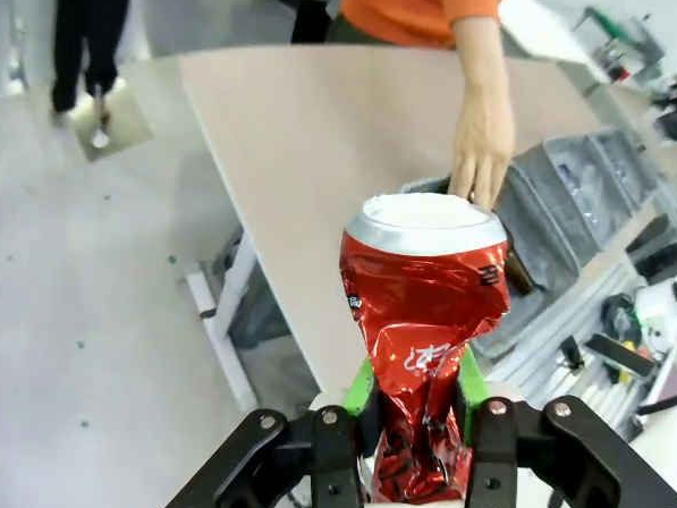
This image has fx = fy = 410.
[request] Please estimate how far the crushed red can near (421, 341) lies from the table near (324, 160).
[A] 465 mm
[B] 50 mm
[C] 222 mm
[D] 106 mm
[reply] A
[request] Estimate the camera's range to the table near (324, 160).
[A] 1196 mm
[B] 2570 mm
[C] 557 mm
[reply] C
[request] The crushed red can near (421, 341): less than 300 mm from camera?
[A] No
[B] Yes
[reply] B
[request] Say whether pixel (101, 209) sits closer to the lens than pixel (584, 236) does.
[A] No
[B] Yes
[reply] A
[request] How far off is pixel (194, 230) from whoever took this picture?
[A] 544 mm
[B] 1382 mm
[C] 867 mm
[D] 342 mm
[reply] B
